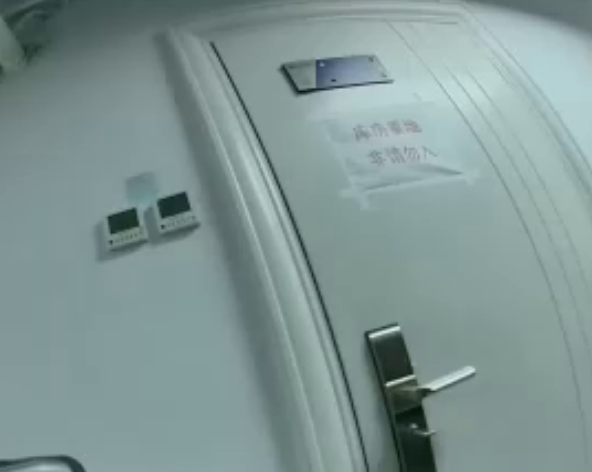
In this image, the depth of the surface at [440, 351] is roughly 64.5 centimeters.
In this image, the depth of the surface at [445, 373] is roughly 62.8 centimeters.
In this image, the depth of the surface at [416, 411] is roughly 57.7 centimeters.
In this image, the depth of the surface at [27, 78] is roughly 80.7 centimeters.
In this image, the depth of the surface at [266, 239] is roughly 66.1 centimeters.
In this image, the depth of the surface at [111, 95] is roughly 79.3 centimeters.
